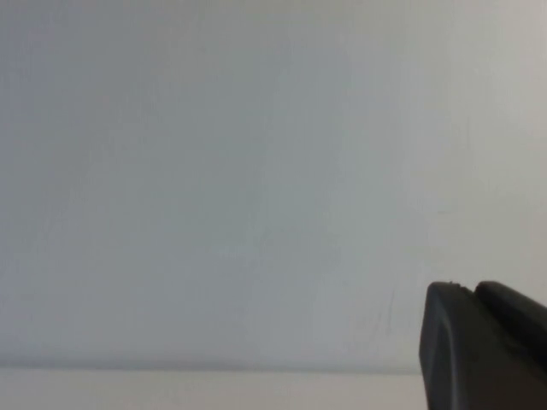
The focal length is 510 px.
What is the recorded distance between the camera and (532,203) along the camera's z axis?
68.9 centimetres

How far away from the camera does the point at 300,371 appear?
73.9 centimetres

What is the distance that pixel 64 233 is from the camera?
0.664 m

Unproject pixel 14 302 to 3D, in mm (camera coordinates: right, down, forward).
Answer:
(-339, 121, 690)

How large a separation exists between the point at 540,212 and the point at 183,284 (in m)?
0.487

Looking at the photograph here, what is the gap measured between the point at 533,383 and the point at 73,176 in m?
0.640

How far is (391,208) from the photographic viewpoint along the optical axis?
26.67 inches

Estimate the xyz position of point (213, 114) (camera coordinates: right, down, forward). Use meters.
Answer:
(-0.070, -0.119, 0.631)

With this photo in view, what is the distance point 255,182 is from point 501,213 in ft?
1.079

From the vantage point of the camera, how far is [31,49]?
0.601 metres

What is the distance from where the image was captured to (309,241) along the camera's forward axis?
0.684 m

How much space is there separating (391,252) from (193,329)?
29.2 cm

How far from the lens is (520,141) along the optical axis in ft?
2.179

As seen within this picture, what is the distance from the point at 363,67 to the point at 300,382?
43.3 centimetres

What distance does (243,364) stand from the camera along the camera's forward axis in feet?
2.417

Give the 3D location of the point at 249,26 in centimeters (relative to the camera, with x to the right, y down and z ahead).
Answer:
(-2.4, -21.6, 60.6)

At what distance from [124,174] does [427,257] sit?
1.357 ft

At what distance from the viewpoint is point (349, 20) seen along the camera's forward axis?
609 millimetres
